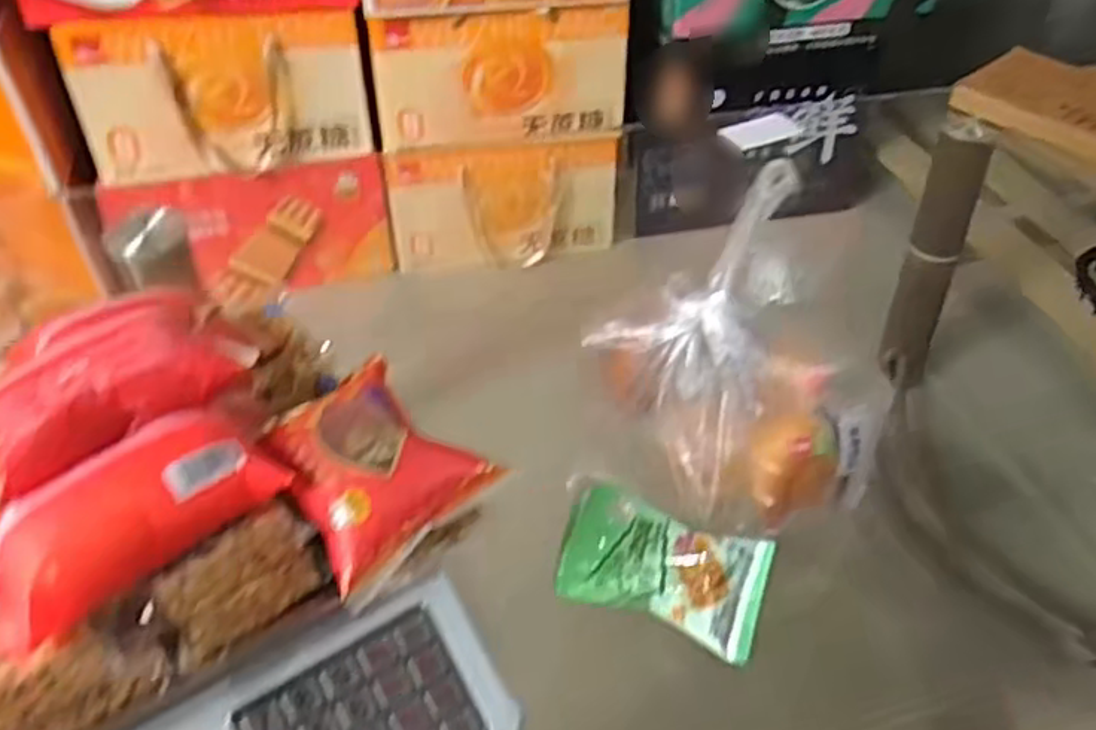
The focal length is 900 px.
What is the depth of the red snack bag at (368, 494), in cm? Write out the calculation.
Opposite edges: (343, 600), (493, 462)
True size ~ 10.5 cm
Size in pixels = sqrt((493 - 343)**2 + (600 - 462)**2) = 204 px
Distance from the camera = focal length * true size / size in pixels = 900 * 10.5 / 204 = 46.3 cm
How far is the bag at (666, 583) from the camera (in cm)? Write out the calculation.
Opposite edges: (562, 536), (762, 606)
True size ~ 13.7 cm
Size in pixels = sqrt((762 - 562)**2 + (606 - 536)**2) = 212 px
Distance from the camera = focal length * true size / size in pixels = 900 * 13.7 / 212 = 58.2 cm
